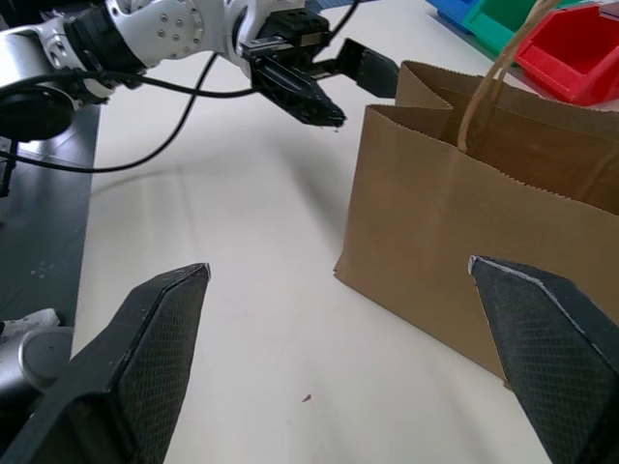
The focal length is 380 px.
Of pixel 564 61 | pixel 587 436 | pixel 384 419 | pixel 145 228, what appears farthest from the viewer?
pixel 564 61

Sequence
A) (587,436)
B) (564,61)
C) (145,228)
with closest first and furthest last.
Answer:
(587,436) < (145,228) < (564,61)

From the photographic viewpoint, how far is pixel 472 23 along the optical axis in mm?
544

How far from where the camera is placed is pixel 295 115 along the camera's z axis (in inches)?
9.87

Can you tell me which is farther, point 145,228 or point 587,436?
point 145,228

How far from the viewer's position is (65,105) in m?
0.308

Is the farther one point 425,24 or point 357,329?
point 425,24

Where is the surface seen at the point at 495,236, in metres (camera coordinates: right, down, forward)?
(0.095, 0.002, 0.189)

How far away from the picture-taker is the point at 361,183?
0.755 feet

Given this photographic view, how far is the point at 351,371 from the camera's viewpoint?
0.851ft

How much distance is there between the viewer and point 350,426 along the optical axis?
0.236 meters

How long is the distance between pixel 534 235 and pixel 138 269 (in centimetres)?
28.8

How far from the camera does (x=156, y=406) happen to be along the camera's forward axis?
0.068m

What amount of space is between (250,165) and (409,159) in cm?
22.6

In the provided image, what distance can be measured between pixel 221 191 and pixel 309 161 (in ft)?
0.309

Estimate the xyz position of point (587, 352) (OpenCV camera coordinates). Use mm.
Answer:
(46, 20, 62)

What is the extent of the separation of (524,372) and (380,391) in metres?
0.187

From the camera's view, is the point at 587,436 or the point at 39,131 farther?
the point at 39,131

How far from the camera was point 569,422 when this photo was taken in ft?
0.216

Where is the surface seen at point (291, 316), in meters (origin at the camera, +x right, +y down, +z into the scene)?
(-0.010, 0.064, 0.288)

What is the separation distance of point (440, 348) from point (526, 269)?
20.4 cm

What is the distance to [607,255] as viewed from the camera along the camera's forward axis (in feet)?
0.525

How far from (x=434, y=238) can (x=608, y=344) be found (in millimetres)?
158
